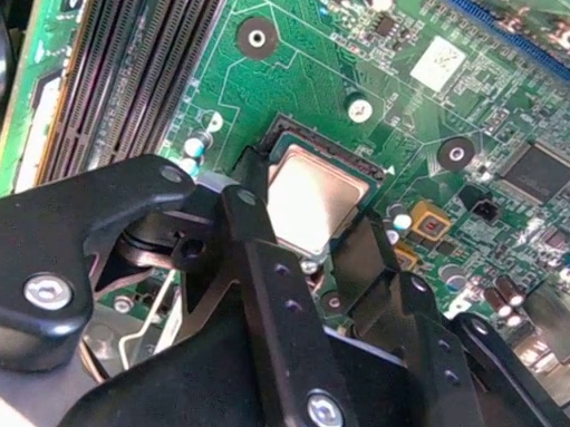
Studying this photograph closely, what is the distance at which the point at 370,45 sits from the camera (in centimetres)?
13.3

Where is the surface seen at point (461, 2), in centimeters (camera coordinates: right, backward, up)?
(4.7, -11.9, 5.6)

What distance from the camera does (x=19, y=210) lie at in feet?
0.244

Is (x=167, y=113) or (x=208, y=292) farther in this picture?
(x=167, y=113)

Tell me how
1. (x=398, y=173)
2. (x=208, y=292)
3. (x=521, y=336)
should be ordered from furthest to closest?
1. (x=521, y=336)
2. (x=398, y=173)
3. (x=208, y=292)

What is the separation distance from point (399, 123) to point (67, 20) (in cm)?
10.1

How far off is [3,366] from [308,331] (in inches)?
1.85

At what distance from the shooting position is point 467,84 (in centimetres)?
13.9

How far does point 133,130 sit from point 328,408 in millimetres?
110

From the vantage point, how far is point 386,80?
0.139m

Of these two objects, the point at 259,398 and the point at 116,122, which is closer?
the point at 259,398

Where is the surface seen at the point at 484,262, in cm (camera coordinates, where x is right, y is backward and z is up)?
(7.8, -17.4, -1.9)

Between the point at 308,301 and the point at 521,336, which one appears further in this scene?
the point at 521,336

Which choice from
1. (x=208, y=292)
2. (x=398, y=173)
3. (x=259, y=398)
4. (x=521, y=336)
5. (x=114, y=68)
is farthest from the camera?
(x=521, y=336)

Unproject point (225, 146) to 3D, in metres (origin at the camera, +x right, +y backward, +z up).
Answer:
(-0.020, -0.149, 0.022)

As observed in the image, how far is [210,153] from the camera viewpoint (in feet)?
0.493

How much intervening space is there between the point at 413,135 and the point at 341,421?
106 mm

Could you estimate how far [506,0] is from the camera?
0.308ft

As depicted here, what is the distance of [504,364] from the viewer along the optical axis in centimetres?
11.0

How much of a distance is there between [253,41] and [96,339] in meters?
0.149

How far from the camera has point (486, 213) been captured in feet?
0.508

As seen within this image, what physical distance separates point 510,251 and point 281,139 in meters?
0.100

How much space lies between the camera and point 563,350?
15.7 cm
